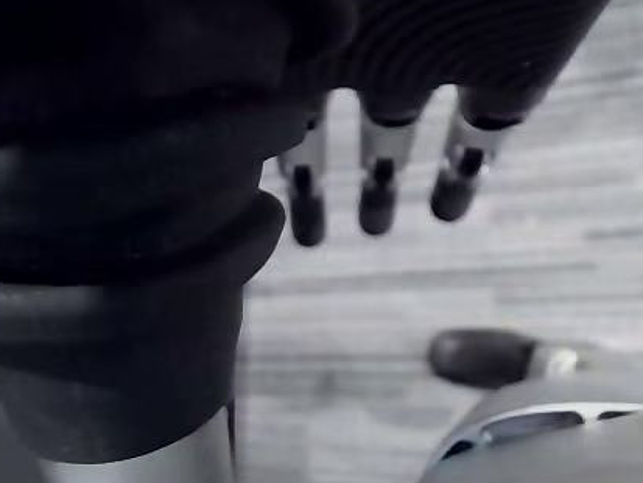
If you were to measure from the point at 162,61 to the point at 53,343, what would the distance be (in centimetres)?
3.5

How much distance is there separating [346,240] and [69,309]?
556 millimetres

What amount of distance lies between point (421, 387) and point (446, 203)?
1.321 ft

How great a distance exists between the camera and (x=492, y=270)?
53.6 centimetres

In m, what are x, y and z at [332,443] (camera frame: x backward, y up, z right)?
(-0.558, -0.247, 0.013)

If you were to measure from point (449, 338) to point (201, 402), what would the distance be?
502 mm

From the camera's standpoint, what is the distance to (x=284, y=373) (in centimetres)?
59.8

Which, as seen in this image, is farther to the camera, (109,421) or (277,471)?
(277,471)

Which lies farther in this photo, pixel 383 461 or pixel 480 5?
pixel 383 461

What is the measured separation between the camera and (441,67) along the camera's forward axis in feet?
0.311

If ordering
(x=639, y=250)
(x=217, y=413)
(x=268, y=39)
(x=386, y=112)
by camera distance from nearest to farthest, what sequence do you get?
(x=268, y=39) < (x=217, y=413) < (x=386, y=112) < (x=639, y=250)

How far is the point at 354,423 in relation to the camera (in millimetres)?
553

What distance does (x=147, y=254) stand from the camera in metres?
0.057

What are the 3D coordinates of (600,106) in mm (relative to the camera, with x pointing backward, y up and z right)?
(-533, 150, 313)

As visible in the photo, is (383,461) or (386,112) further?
(383,461)

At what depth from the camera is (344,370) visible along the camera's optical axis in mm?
571

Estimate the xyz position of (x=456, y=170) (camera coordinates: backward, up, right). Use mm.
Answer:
(-162, 24, 46)

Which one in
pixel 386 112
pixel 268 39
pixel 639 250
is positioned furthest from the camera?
pixel 639 250

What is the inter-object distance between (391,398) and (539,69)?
0.497 metres

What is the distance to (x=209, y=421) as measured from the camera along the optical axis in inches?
2.84

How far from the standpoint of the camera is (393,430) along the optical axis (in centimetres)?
53.5

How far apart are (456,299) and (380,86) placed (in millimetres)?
478

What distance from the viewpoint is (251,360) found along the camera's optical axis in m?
0.619
